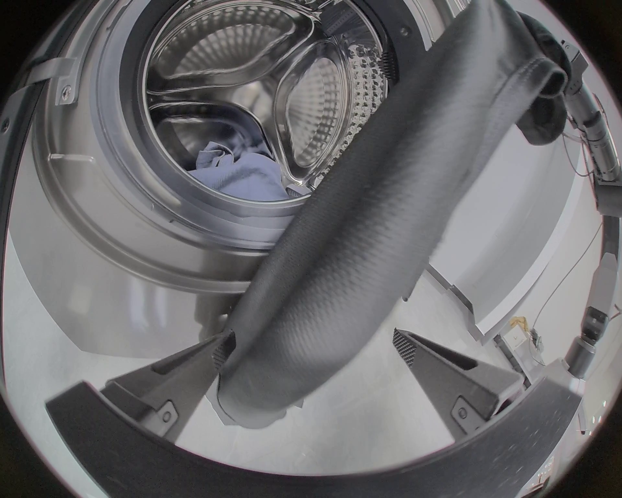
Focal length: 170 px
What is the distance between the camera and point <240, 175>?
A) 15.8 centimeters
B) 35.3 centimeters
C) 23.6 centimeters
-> C
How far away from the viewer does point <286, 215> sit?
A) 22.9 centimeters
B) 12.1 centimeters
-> A
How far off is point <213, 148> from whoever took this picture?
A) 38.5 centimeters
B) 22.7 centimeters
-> B
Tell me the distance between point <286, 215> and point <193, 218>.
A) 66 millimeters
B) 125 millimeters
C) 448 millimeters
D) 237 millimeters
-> B
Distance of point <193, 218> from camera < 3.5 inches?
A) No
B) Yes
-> A
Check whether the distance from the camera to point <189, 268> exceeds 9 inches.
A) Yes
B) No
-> B
